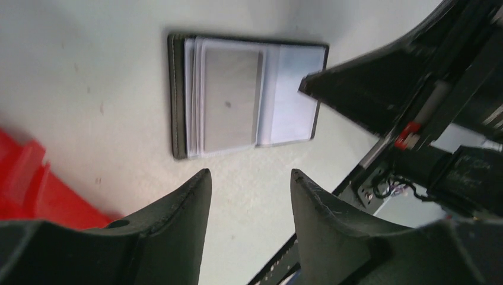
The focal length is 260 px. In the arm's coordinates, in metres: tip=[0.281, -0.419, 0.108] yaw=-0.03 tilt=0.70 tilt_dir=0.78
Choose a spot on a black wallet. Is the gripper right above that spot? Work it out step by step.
Black wallet: at (241, 109)
Where the gripper would land: (201, 131)
Gap right in the image ≈ 0.039 m
Gap up in the image ≈ 0.014 m
Image right, in the arm's axes = (cos(yaw), sin(yaw)) = (cos(-0.03), sin(-0.03)) = (1.000, -0.030)
Image up, in the arm's axes = (-sin(yaw), cos(yaw)) = (0.030, 1.000)
Move = gap right · image right + gap up · image up = 0.039 · (1.000, -0.030) + 0.014 · (0.030, 1.000) = (0.039, 0.013) m
Target = tip + move = (0.281, -0.419) + (0.039, 0.013) = (0.320, -0.406) m
Length of the move = √(0.039² + 0.013²) = 0.041 m
Lined up (within 0.02 m)? 0.041 ≥ 0.02, so no
